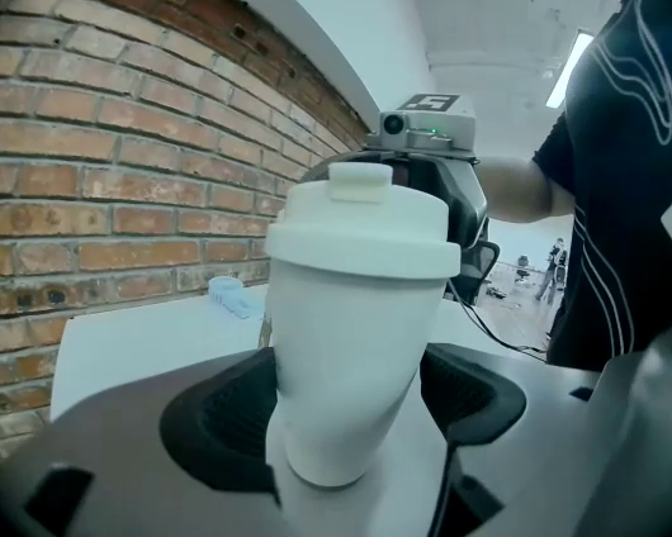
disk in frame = no
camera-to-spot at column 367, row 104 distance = 559 mm
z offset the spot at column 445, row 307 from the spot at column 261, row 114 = 142 mm
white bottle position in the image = column 351, row 364
